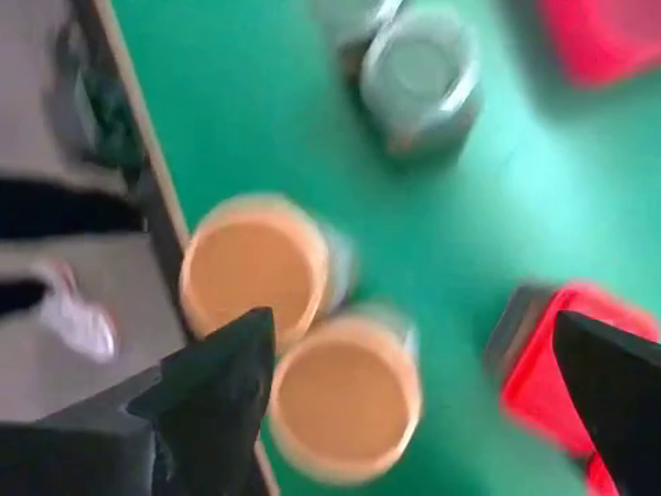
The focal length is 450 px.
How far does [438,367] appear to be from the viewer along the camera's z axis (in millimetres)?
267

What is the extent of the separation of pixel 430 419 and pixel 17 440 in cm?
25.9

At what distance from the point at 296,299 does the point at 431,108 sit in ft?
0.287

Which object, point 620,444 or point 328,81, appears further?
point 328,81

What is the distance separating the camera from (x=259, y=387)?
95mm

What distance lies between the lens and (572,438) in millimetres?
175

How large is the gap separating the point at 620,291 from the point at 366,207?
158 mm

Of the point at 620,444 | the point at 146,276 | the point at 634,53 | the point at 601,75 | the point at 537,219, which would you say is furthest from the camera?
the point at 146,276

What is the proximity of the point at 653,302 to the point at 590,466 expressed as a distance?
0.389ft

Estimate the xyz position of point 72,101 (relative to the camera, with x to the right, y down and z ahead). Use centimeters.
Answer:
(-14.2, -8.1, 26.0)

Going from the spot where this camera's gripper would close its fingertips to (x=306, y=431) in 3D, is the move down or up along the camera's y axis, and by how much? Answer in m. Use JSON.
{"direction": "down", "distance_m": 0.048}

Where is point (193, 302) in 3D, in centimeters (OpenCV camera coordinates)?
(-5.2, 2.1, 17.8)

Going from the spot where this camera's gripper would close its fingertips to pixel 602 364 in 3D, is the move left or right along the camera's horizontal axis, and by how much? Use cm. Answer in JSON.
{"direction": "right", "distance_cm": 3.3}

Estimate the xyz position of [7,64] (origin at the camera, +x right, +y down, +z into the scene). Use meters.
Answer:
(-0.771, -0.441, 1.142)

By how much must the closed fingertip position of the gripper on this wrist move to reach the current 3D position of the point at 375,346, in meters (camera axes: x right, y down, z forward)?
(-0.004, 0.017, 0.056)

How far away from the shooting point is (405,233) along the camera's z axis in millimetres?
273

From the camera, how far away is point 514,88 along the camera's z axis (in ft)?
0.859

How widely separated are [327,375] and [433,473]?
0.149 m

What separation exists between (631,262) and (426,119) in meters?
0.172

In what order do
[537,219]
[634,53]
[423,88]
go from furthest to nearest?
[537,219] > [634,53] > [423,88]

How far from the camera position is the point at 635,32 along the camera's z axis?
0.244 m

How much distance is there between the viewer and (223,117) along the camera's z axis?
297 millimetres

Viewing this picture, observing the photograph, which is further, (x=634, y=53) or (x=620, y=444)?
(x=634, y=53)

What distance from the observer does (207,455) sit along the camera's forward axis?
7.4cm

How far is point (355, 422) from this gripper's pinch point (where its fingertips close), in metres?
0.071

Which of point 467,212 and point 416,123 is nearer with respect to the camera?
point 416,123

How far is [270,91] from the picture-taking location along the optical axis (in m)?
0.292
